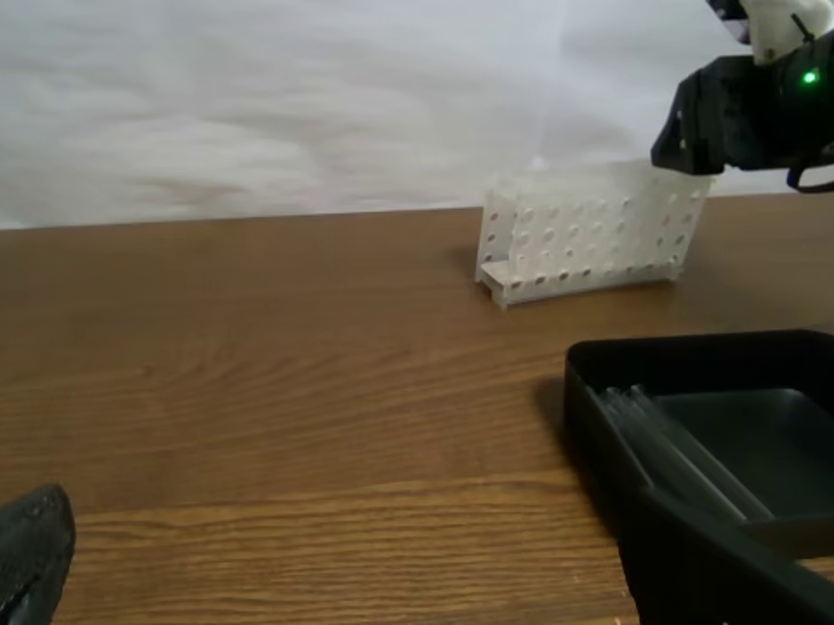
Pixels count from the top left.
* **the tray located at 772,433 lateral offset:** 25.3 cm to the right
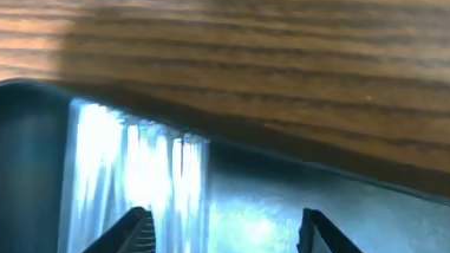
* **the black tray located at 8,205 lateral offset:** 7.7 cm to the left
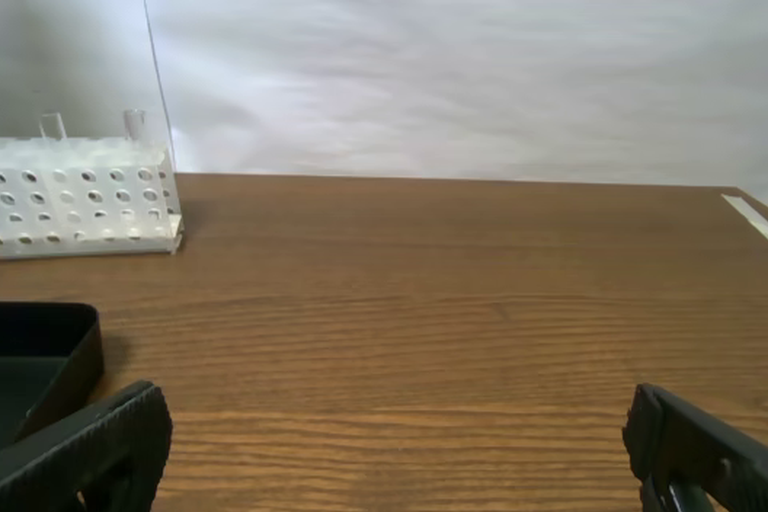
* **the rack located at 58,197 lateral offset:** 30.9 cm to the left
